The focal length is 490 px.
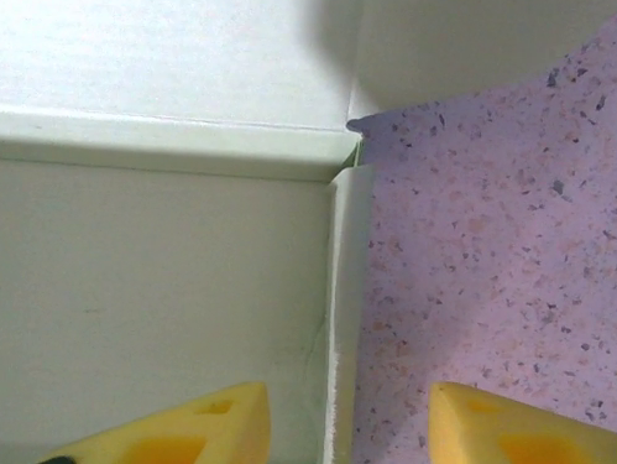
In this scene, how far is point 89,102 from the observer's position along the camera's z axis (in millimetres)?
138

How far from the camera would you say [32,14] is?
0.454 feet

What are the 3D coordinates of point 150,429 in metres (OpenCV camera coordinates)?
(-0.024, 0.030, 0.075)

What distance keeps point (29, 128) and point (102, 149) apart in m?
0.02

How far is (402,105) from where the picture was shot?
13.7 cm

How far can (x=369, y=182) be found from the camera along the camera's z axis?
0.445 feet

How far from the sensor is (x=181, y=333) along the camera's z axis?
5.41 inches

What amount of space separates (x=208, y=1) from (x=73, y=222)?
2.85 inches

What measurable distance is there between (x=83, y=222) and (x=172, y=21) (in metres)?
0.06

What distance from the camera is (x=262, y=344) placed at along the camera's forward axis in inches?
5.38

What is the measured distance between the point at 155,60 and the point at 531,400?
14.5cm

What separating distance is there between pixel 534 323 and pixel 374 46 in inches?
3.65

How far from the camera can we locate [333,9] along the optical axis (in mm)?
137

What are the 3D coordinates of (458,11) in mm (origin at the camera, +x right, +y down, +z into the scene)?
(44, -64, 137)

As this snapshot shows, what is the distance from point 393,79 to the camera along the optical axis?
0.14 m

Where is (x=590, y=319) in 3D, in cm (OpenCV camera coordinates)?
(8.3, 2.6, 13.6)

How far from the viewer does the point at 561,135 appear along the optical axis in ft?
0.45

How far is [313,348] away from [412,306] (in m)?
0.03
